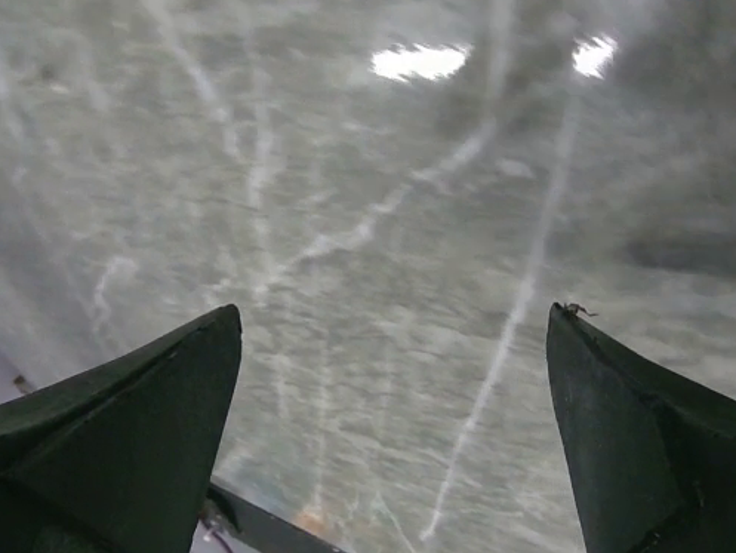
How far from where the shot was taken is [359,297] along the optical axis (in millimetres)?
230

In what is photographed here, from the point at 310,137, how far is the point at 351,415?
0.554ft

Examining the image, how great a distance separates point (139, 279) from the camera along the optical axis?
1.118 ft

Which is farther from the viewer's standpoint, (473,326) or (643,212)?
(473,326)

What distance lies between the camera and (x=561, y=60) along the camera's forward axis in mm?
123

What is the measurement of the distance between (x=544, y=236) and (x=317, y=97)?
78 millimetres

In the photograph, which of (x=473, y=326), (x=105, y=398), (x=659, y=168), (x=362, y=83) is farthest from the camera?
(x=473, y=326)

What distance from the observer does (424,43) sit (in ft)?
0.459

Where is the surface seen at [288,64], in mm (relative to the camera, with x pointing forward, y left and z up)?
(169, 23, 62)

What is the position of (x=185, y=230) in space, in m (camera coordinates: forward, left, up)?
(0.271, 0.083, 0.021)

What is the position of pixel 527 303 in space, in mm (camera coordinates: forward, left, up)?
(181, -50, -8)

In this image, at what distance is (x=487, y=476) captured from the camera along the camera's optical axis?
0.272 metres

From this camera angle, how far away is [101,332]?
44.9 cm

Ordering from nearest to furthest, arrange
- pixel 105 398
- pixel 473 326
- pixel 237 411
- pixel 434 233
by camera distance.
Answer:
pixel 105 398 → pixel 434 233 → pixel 473 326 → pixel 237 411

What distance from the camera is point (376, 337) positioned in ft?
0.795

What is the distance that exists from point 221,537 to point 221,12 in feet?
2.283

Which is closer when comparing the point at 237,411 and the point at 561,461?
the point at 561,461

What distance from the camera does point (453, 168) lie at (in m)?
0.161

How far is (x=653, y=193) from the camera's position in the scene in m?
0.133

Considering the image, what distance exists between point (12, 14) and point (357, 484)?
30.2cm

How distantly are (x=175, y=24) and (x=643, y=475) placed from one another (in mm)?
179

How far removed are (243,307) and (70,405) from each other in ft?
0.672

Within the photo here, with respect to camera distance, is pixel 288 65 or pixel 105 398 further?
pixel 288 65
